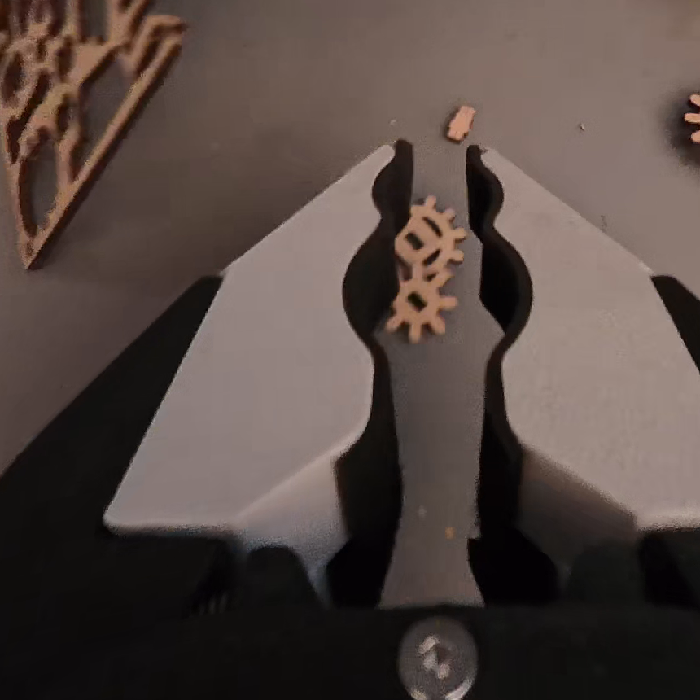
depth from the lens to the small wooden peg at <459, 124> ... 188 mm
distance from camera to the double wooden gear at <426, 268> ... 182 mm
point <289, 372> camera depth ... 84 mm
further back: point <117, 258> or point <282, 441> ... Point <117, 258>
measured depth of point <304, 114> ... 199 mm
